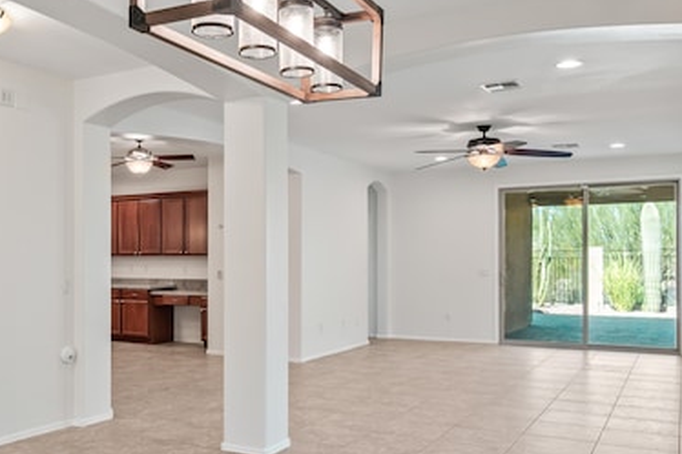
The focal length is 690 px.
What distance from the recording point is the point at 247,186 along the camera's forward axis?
4497 mm

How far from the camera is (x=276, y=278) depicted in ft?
14.9

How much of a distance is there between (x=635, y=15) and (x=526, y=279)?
7.51 meters

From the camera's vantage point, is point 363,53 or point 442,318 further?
point 442,318

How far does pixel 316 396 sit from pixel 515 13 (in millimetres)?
3893

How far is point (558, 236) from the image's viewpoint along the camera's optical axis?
10.6 m

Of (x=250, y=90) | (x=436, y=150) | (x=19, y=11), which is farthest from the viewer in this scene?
(x=436, y=150)

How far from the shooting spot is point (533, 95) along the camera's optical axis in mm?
6152

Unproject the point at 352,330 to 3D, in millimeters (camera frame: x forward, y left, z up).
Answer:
(9912, -153, -1494)

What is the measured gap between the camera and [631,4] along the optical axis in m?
3.57

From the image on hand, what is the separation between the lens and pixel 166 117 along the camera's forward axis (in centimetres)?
639

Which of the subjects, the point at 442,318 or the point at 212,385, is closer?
the point at 212,385

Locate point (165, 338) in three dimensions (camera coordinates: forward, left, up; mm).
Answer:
(10161, 2673, -1691)

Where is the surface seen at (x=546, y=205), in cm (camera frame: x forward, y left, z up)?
(1064, -297, 30)

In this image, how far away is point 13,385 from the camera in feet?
15.1

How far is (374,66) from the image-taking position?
2493 mm

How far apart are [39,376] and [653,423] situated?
471 centimetres

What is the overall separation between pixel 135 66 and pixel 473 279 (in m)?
7.13

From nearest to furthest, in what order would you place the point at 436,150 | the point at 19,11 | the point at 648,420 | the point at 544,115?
the point at 19,11
the point at 648,420
the point at 544,115
the point at 436,150

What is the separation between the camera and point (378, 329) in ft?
37.0

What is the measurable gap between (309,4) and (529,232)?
29.7ft

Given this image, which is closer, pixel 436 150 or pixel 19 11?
pixel 19 11

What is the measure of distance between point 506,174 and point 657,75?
5.01 m
